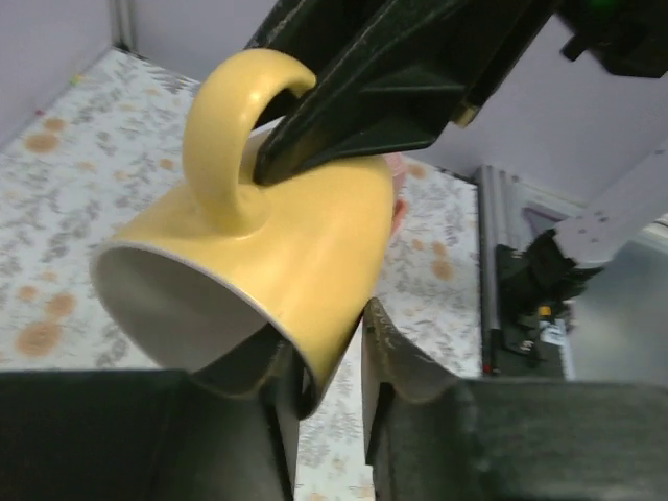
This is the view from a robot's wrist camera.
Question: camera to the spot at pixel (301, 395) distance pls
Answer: approx. 0.114 metres

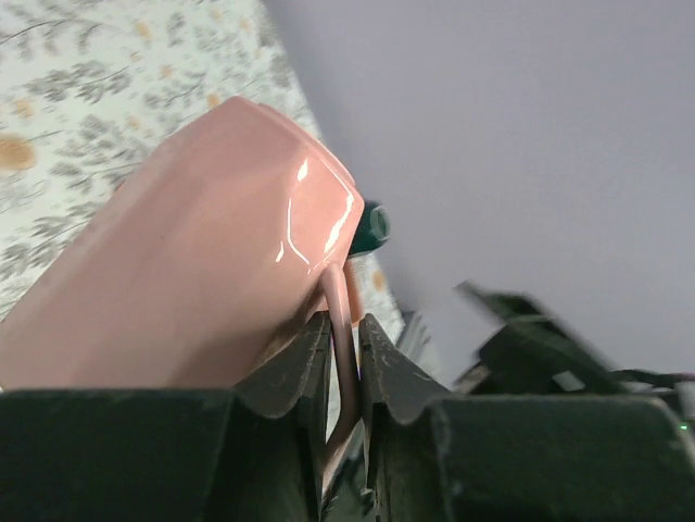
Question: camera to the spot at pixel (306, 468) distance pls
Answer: approx. 0.071 metres

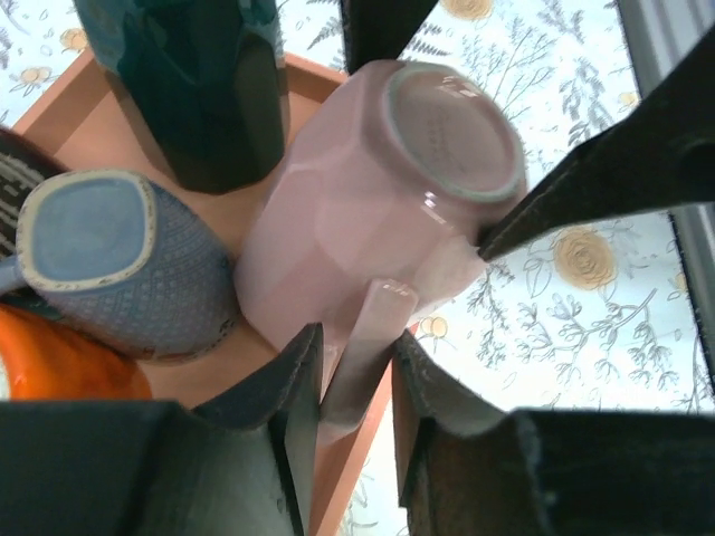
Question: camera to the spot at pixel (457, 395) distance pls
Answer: approx. 0.083 metres

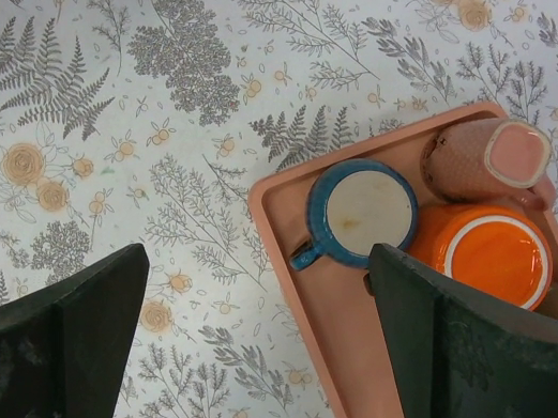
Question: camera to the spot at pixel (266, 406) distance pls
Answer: approx. 0.383 metres

